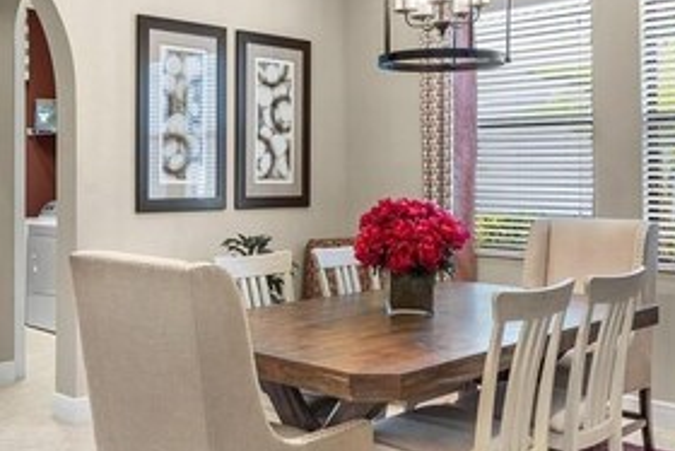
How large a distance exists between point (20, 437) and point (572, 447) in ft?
8.83

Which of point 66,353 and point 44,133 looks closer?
point 66,353

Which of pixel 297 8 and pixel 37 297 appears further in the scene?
pixel 37 297

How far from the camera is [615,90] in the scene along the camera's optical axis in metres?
4.72

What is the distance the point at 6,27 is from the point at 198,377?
387 centimetres

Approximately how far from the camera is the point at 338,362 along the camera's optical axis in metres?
2.57

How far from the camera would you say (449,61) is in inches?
126

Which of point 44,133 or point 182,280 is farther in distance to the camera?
point 44,133

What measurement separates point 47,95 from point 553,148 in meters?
4.93

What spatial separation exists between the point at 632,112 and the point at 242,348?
10.3 ft

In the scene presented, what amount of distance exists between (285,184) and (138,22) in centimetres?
151

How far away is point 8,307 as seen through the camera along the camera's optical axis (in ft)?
17.7

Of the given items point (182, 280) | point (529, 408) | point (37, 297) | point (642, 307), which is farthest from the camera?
point (37, 297)

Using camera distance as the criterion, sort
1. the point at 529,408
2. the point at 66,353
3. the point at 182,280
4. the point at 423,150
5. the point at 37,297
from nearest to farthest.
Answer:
the point at 182,280
the point at 529,408
the point at 66,353
the point at 423,150
the point at 37,297

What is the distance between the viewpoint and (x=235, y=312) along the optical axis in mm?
2168

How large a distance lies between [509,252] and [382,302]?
1680 millimetres

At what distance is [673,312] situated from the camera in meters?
4.62

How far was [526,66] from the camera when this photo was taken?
16.7 ft

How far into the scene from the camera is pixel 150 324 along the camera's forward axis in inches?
88.1

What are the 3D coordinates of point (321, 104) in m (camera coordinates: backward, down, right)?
(-5.87, -0.82, -0.12)

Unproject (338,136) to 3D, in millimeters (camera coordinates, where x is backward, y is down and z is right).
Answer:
(-6004, -621, -3)

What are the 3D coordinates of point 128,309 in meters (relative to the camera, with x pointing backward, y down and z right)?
(-2.29, 0.22, -0.56)

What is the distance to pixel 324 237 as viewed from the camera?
234 inches
